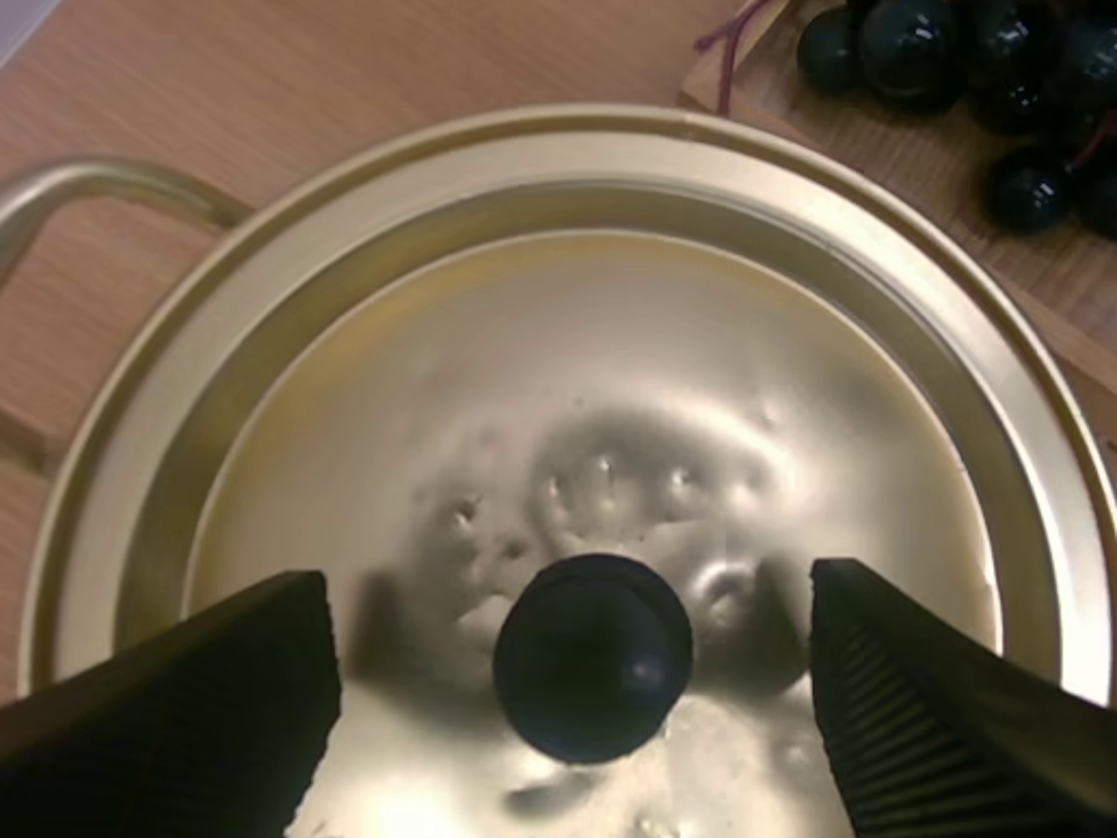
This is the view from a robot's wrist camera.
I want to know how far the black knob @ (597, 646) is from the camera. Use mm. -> about 102 mm
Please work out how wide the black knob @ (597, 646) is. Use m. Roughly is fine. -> about 0.02 m
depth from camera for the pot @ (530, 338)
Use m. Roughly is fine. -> about 0.14 m
